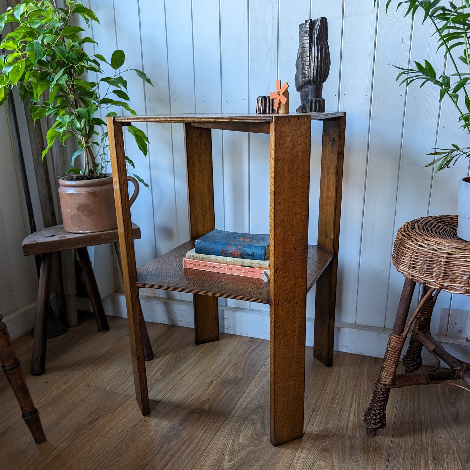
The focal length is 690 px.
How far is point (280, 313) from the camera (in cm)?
127.8
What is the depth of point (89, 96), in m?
1.61
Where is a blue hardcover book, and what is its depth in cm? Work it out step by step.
Position in the image: (234, 245)
Edges: (195, 243), (268, 246)
Size in pixels = √((268 - 195)² + (246 - 243)²) = 73 px
Actual size ≈ 15.2 cm
Depth = focal length × actual size / size in pixels = 690 × 15.2 / 73 = 143.7 cm
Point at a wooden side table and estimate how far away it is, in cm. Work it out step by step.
Position in the image: (283, 248)
Edges: (232, 114), (274, 443)
Size in pixels = √((274 - 232)² + (443 - 114)²) = 332 px
Actual size ≈ 65.1 cm
Depth = focal length × actual size / size in pixels = 690 × 65.1 / 332 = 135.3 cm
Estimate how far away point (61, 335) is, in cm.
183.1
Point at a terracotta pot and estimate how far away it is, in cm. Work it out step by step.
Position in the image: (89, 204)
Edges: (60, 207), (136, 197)
Size in pixels = √((136 - 60)² + (207 - 197)²) = 77 px
Actual size ≈ 17.5 cm
Depth = focal length × actual size / size in pixels = 690 × 17.5 / 77 = 156.8 cm
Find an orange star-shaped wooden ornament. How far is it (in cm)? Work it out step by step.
Position in the image: (280, 95)
Edges: (279, 110), (280, 81)
Size in pixels = √((280 - 279)² + (110 - 81)²) = 29 px
Actual size ≈ 5.7 cm
Depth = focal length × actual size / size in pixels = 690 × 5.7 / 29 = 135.6 cm
